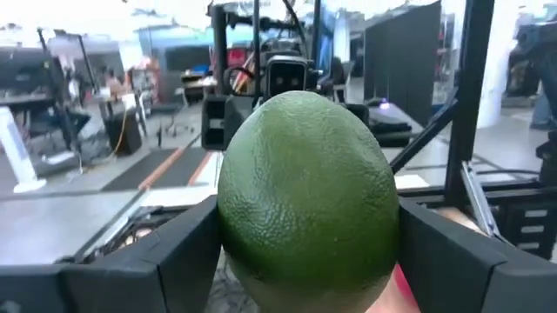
> What's the camera depth reading for point (58, 177)?
A) 318.2 centimetres
B) 55.2 centimetres
C) 177.4 centimetres
D) 98.9 centimetres
A) 318.2 centimetres
> Please determine whether point (188, 116) is closer to the camera than point (366, 242).
A) No
B) Yes
A) No
> Estimate the camera's range to point (179, 280).
A) 3.6 centimetres
B) 6.9 centimetres
C) 13.3 centimetres
B) 6.9 centimetres
